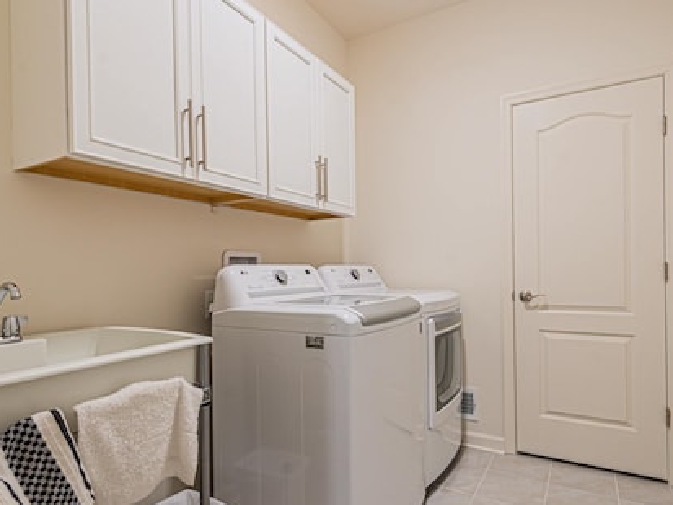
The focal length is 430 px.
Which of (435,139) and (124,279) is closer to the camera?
(124,279)

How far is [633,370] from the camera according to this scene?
7.18 feet

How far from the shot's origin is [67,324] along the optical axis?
4.70 ft

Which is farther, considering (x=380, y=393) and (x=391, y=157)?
(x=391, y=157)

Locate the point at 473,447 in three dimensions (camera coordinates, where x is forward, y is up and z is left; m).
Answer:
(2.59, -1.20, -0.84)

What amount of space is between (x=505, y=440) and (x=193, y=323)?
1909 mm

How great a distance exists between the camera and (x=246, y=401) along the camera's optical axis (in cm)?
158

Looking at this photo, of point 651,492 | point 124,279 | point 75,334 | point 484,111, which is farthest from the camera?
point 484,111

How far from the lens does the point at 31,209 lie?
138 centimetres

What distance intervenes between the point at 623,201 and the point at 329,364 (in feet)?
6.09

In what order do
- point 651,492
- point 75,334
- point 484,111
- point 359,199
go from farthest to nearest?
1. point 359,199
2. point 484,111
3. point 651,492
4. point 75,334

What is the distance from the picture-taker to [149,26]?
1.39 m

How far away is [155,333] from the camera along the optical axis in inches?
52.6

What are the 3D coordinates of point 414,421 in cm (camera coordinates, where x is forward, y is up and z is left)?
(173, -69, -32)

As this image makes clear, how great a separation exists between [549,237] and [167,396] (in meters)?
2.16

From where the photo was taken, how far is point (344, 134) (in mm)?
2457

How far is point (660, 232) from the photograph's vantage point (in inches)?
84.5

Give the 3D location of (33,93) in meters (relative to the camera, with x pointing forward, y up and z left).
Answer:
(1.28, 0.45, 0.87)

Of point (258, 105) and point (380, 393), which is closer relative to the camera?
point (380, 393)

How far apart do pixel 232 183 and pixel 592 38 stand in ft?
6.88

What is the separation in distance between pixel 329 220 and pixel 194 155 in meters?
1.55

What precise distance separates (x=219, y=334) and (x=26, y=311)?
2.00 feet

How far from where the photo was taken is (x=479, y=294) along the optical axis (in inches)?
103
